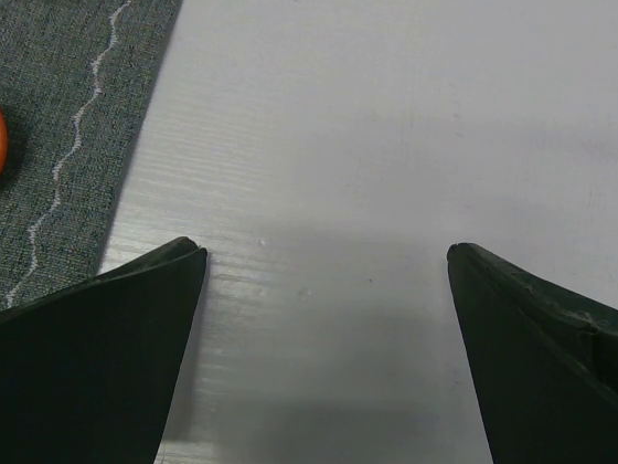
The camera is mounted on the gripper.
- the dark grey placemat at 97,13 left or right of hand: left
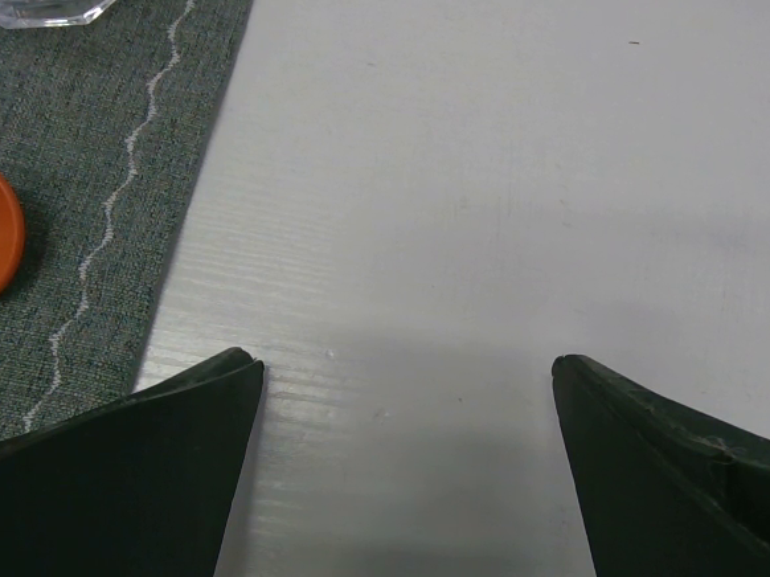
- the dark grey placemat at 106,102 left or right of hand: left
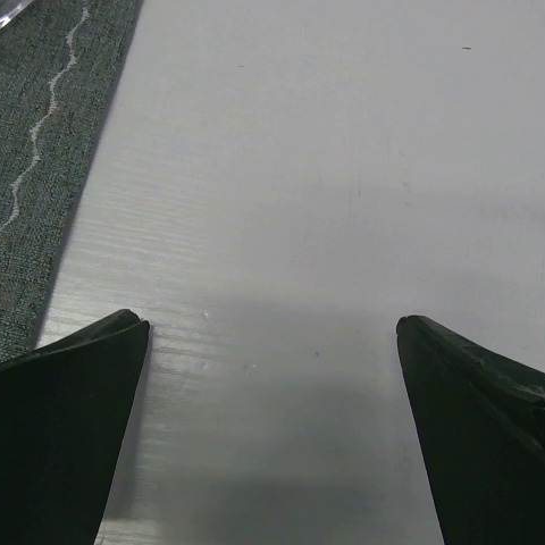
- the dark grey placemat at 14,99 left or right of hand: left
